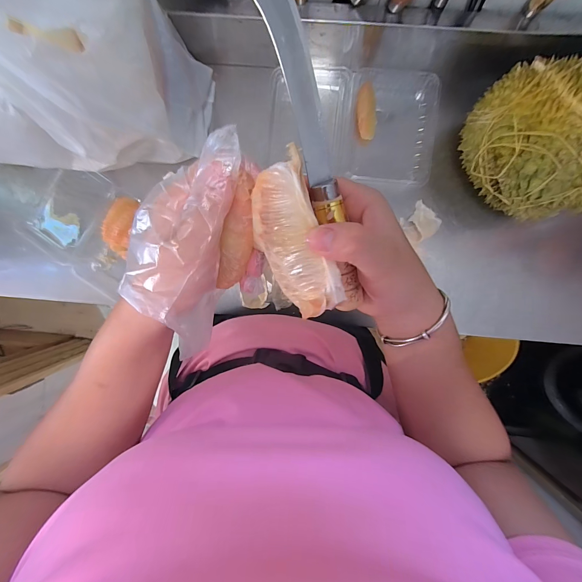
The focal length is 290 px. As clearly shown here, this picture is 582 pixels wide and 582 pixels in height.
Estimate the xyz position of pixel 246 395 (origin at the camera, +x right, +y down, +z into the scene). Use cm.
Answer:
(-4.0, 9.3, 26.3)

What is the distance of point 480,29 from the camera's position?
0.402 meters

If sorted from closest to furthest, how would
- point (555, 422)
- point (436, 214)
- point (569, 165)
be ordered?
1. point (569, 165)
2. point (436, 214)
3. point (555, 422)

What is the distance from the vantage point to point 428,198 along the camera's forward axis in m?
0.491

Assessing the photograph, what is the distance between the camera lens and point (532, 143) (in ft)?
1.147

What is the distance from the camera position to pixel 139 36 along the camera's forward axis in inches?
12.05

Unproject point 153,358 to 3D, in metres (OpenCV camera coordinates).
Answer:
(-0.113, 0.055, 0.240)

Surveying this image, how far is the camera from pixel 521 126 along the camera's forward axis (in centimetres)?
35.5

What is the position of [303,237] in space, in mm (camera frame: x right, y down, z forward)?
(7, -32, 173)

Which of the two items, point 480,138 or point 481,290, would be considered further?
point 481,290

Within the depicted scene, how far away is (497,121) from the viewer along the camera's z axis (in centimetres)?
37.1

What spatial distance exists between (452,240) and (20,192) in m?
0.750

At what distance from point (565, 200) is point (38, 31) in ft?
1.828

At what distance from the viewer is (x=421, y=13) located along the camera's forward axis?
15.47 inches

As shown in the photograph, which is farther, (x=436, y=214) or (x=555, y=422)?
(x=555, y=422)

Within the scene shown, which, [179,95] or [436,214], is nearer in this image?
[179,95]

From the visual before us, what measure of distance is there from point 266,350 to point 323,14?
1.463 ft

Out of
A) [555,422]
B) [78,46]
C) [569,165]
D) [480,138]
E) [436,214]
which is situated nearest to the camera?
[78,46]

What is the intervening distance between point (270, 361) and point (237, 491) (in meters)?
0.160

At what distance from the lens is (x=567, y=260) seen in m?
0.515

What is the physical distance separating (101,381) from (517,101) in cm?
53.0

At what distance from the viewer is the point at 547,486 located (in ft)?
2.762

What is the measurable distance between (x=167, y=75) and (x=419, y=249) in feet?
1.451
